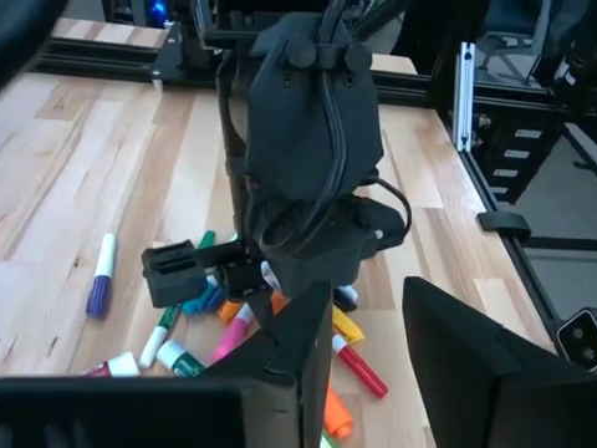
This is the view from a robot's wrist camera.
**Question:** How far forward, along the gripper's axis, is the red marker seen at column 345, row 350 from the tips of the jaws?
**Answer:** Approx. 17.2 cm.

**Question:** Tell me which way, left or right, the TCP should go for the purple marker seen at column 101, row 286.
**Answer:** Left, judging by the image.

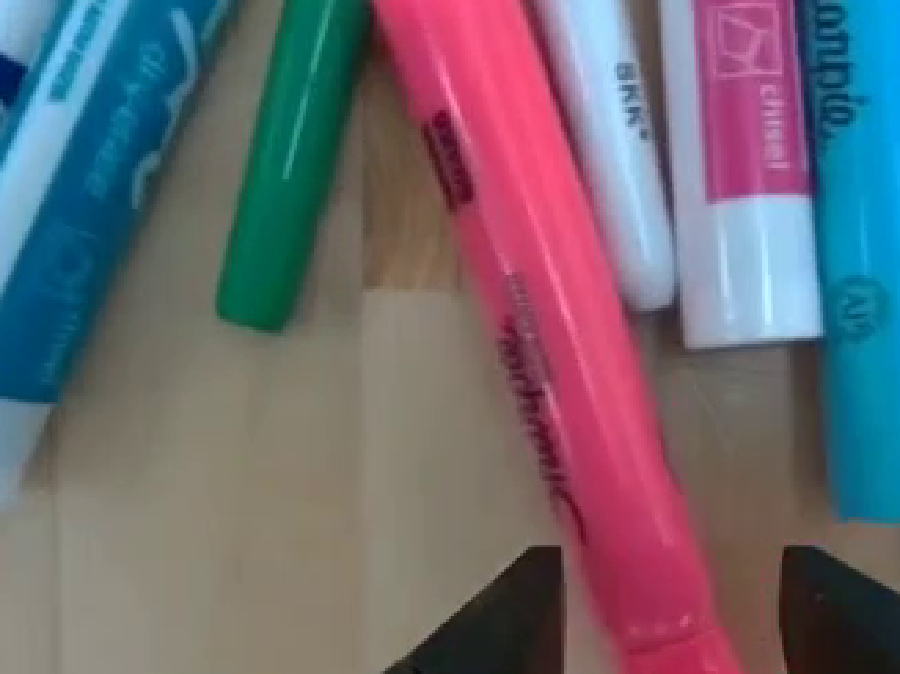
**Question:** How far forward, along the gripper's axis, is the pink marker seen at column 458, row 31 from the tips of the jaws?
**Answer:** Approx. 2.3 cm.

**Question:** Tell me which way, left or right, the TCP should go for the pink marker seen at column 458, row 31.
**Answer:** Left, judging by the image.

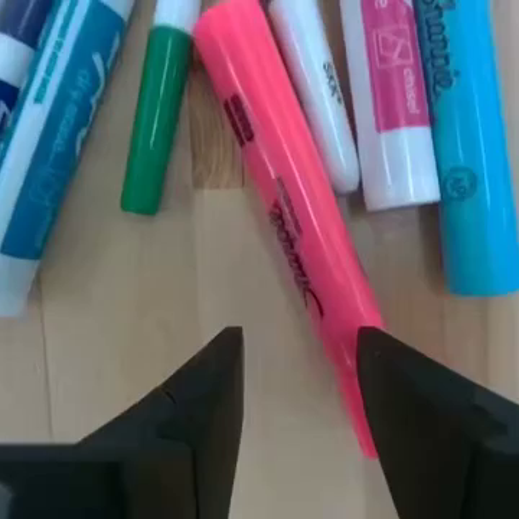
**Question:** How far forward, along the gripper's axis, is the green marker seen at column 165, row 117 from the tips of the jaws?
**Answer:** Approx. 2.6 cm.

**Question:** Tell me which way, left or right, the TCP should go for the pink marker seen at column 235, row 43.
**Answer:** Left, judging by the image.

